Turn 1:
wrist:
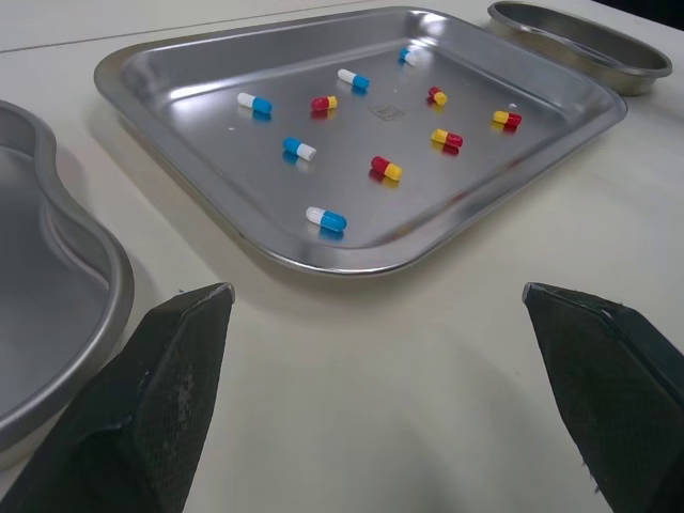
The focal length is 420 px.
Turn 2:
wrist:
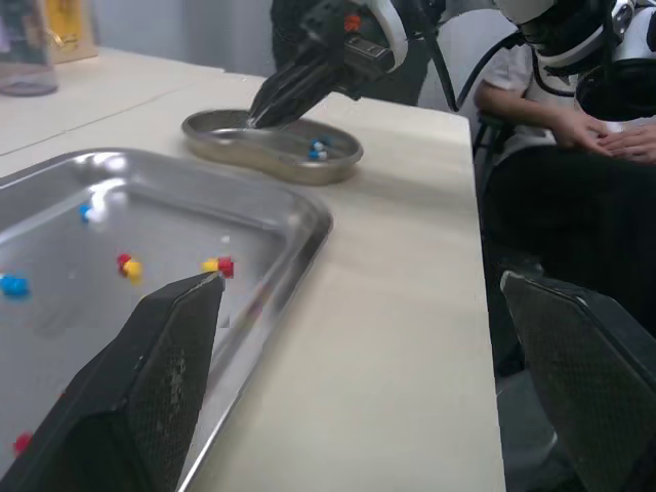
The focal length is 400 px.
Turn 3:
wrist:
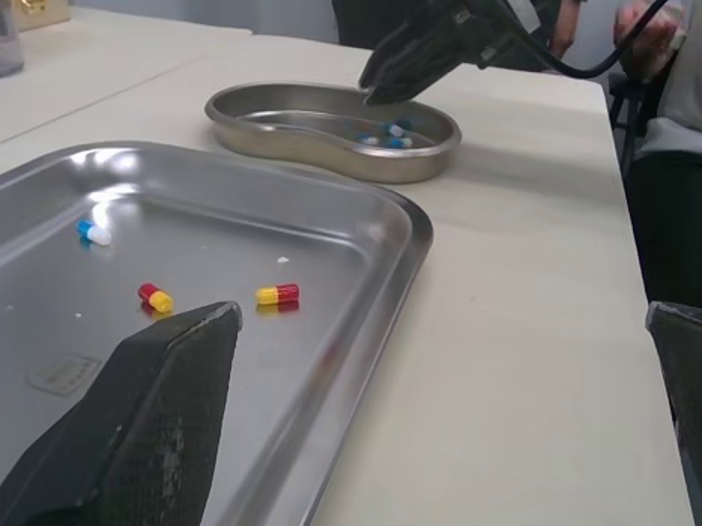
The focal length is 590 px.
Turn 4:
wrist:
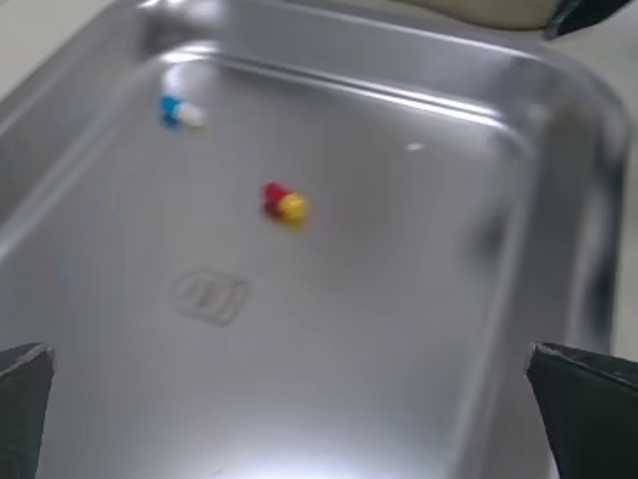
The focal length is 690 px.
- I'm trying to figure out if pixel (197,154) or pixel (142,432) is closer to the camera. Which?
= pixel (142,432)
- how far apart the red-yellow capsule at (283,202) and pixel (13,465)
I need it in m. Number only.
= 0.175
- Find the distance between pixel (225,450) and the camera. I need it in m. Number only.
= 0.180
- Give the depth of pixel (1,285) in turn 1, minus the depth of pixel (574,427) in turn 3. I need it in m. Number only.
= -0.062
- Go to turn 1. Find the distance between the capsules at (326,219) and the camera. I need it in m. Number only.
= 0.187
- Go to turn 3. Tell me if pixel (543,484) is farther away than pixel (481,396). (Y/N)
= N
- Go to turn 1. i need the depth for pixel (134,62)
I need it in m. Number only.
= 0.231
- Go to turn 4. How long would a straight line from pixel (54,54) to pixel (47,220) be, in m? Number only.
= 0.075
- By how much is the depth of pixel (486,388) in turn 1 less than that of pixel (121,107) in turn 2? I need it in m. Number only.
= 0.320
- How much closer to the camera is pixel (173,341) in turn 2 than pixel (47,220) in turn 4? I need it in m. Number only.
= 0.167
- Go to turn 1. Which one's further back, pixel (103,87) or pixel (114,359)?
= pixel (103,87)
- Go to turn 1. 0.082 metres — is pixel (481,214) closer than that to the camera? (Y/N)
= N
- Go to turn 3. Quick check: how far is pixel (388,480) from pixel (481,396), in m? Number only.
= 0.053
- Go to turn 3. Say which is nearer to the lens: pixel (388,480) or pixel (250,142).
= pixel (388,480)
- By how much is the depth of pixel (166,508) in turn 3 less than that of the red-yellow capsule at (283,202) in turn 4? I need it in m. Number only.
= 0.175
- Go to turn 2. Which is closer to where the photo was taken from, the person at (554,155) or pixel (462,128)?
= pixel (462,128)
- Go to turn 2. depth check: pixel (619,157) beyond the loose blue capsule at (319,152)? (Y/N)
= Y
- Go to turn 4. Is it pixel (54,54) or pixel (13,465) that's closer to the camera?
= pixel (13,465)
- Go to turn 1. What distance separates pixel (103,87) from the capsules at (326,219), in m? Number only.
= 0.130
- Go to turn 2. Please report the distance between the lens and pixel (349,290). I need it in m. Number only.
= 0.247
